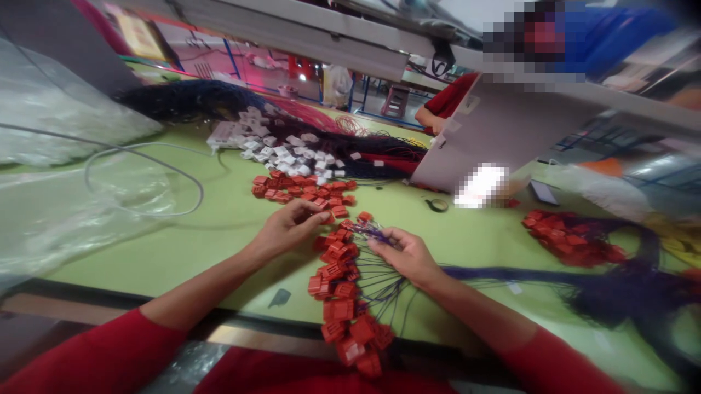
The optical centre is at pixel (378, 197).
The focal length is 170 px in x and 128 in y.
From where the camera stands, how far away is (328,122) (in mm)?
699

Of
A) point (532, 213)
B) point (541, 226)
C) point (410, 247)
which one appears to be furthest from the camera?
point (532, 213)

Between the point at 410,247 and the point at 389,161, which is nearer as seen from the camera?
the point at 410,247

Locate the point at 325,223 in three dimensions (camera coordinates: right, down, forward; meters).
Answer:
(-0.093, 0.060, 0.303)

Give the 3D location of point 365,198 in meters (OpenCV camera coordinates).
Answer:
(-0.037, 0.005, 0.449)

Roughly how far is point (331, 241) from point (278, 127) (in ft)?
1.383

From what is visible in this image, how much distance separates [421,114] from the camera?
86.1 cm

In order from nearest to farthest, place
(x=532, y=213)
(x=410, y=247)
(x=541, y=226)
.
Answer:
(x=410, y=247)
(x=541, y=226)
(x=532, y=213)

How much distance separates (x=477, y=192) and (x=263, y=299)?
0.543 meters

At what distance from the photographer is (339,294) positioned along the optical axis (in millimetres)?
253

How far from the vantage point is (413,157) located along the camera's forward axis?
506 mm

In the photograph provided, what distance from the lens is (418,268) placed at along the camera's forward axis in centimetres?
22.6

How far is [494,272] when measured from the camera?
365 mm

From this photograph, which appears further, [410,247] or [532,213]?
[532,213]

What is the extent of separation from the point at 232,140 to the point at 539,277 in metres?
0.832

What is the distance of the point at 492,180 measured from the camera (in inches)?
18.71

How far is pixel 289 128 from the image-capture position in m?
0.463

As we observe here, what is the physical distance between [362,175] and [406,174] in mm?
134

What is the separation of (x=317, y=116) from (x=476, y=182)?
696 mm

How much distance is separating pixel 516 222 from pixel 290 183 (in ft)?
2.063

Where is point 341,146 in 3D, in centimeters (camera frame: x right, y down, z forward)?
(-11.0, -19.2, 50.2)

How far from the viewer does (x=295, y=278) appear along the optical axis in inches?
11.31
